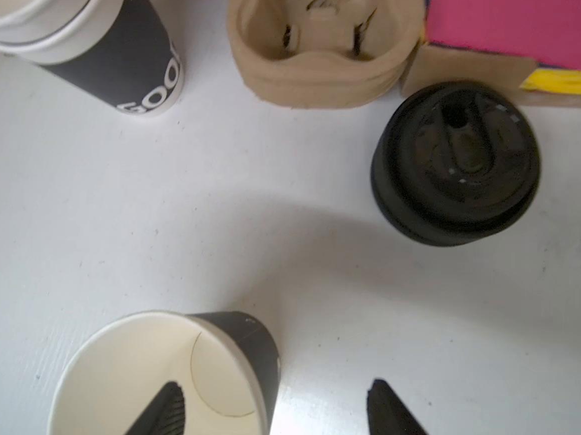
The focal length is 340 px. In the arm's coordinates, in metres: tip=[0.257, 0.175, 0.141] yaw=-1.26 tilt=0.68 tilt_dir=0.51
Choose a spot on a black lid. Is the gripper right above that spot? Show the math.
Black lid: pixel (456, 163)
Where the gripper would land: (302, 337)
Error right in the picture ≈ 0.092 m
Error up in the picture ≈ 0.096 m
Picture right, in the arm's axes = (cos(yaw), sin(yaw)) = (cos(-1.26), sin(-1.26)) = (0.306, -0.952)
Picture up, in the arm's axes = (-sin(yaw), cos(yaw)) = (0.952, 0.306)
Move = error right × picture right + error up × picture up = 0.092 × (0.306, -0.952) + 0.096 × (0.952, 0.306) = (0.120, -0.058) m
New position = tip + move = (0.257, 0.175) + (0.120, -0.058) = (0.377, 0.117) m
Distance to move = √(0.120² + (-0.058)²) = 0.133 m
Lined up (within 0.02 m)? 0.133 ≥ 0.02, so no
